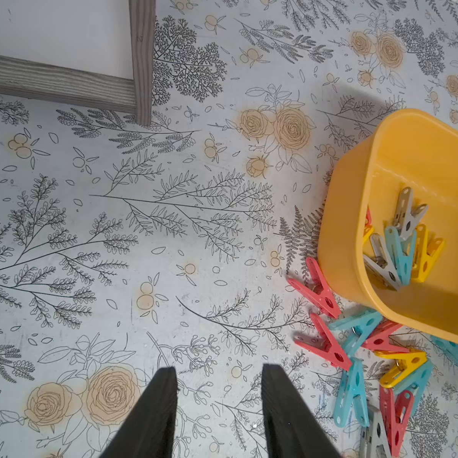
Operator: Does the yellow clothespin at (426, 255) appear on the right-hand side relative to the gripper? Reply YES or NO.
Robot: YES.
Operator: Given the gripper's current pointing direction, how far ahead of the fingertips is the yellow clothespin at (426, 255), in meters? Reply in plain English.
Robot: For the fingertips to be even with the yellow clothespin at (426, 255), the arm must advance 0.164 meters.
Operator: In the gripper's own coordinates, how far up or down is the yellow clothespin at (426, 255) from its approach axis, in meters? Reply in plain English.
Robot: The TCP, moving up or down in the gripper's own frame to center on the yellow clothespin at (426, 255), needs to go 0.055 meters down.
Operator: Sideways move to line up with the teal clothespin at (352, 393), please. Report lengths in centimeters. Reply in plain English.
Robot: In the left-right direction, the teal clothespin at (352, 393) is displaced from the claw by 12.4 centimeters to the right.
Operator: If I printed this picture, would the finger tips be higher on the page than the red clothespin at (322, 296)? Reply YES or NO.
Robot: NO.
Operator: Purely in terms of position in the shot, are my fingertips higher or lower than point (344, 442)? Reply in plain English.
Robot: In the shot, the fingertips appear higher than point (344, 442).
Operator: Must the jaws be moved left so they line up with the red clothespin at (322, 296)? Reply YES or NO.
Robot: NO.
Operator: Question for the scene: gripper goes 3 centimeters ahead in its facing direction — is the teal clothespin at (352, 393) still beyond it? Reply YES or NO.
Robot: YES.
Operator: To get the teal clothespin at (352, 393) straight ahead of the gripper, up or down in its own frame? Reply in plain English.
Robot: For pointing at the teal clothespin at (352, 393), the required vertical shift in the gripper's own frame is down.
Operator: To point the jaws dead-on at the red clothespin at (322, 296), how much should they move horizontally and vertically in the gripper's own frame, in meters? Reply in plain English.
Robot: The alignment correction needed for the red clothespin at (322, 296) in the gripper's frame is 0.096 meters to the right and 0.065 meters down.
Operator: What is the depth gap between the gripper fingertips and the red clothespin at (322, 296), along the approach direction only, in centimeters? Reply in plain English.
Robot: In the gripper's forward direction, the gap from the tips to the red clothespin at (322, 296) measures 11.6 centimeters.
